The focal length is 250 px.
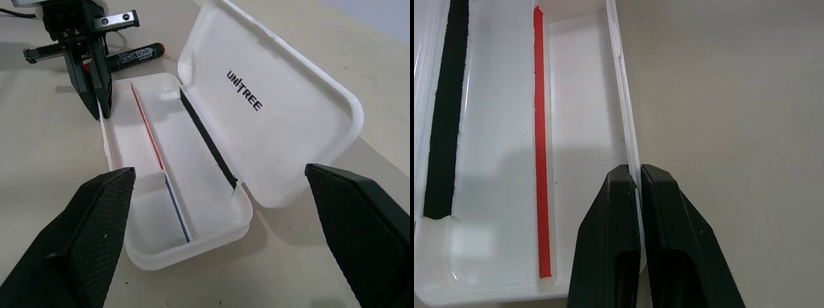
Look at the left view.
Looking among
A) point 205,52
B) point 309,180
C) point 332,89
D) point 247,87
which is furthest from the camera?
point 205,52

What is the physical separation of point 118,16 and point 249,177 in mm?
188

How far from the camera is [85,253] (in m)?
0.061

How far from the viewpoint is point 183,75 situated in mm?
280

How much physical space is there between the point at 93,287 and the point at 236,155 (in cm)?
15.8

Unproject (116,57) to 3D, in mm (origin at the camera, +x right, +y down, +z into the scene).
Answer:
(-103, -116, 303)

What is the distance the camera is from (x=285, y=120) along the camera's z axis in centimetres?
17.1

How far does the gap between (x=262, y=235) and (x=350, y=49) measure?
396 mm

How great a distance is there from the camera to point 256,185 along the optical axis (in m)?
0.188

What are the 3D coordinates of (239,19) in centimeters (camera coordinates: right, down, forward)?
(3.3, -11.4, 21.4)

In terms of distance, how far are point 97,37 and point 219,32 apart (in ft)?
0.379

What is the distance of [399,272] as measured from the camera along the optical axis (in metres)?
0.059

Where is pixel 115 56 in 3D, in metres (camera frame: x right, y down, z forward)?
(-0.104, -0.117, 0.303)

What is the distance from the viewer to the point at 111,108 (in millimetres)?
259

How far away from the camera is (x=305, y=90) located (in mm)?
160

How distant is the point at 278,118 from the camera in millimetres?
176

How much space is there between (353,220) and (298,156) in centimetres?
9.3

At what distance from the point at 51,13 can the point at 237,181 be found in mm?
210

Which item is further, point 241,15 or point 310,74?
point 241,15

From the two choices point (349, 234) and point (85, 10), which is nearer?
point (349, 234)

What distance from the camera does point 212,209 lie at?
191 mm

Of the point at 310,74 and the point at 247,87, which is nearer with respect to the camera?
the point at 310,74

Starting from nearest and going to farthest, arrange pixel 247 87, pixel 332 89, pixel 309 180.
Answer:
1. pixel 309 180
2. pixel 332 89
3. pixel 247 87
